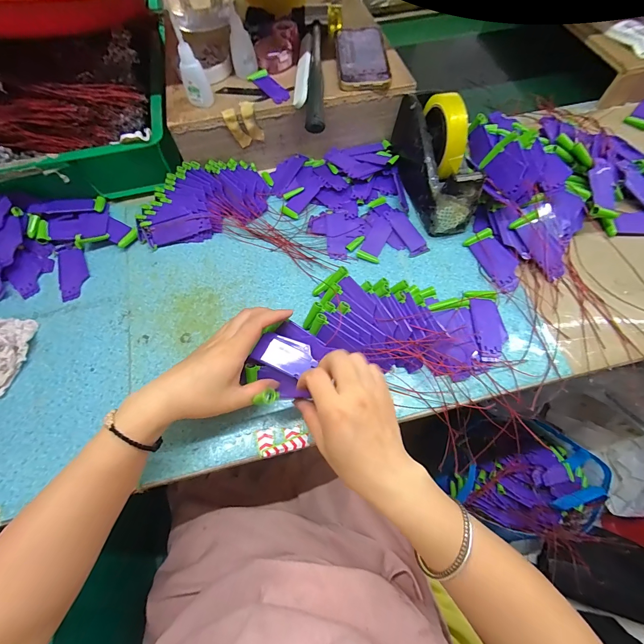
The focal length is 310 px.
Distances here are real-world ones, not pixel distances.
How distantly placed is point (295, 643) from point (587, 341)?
42.3 centimetres

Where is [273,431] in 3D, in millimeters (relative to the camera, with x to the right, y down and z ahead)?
(-51, 116, 330)

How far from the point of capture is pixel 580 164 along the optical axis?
436mm

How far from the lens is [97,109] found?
0.437 metres

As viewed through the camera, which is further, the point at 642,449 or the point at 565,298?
the point at 642,449

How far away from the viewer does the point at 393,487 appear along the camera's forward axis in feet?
0.798

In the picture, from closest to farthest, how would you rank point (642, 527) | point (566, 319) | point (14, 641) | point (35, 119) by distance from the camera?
1. point (14, 641)
2. point (566, 319)
3. point (35, 119)
4. point (642, 527)

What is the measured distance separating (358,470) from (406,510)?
48 millimetres

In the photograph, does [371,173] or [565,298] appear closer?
[565,298]

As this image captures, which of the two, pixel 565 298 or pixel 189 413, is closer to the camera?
pixel 189 413

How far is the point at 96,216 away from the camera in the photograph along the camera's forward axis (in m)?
0.454

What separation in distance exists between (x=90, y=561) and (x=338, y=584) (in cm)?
23.2

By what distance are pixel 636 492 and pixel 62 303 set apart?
4.309 feet

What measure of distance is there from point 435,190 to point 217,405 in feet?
1.190

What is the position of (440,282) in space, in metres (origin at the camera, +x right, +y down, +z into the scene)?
(0.153, -0.050, 0.403)

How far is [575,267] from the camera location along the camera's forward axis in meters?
0.399

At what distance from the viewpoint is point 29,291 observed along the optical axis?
1.346ft

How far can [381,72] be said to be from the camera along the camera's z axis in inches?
17.16

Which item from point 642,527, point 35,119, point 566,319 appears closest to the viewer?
point 566,319

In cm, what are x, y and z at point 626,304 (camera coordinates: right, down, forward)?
(37.7, -2.1, 38.7)

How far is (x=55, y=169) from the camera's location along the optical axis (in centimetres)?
40.9

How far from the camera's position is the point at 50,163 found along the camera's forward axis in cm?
40.4

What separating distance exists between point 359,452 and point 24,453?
350mm
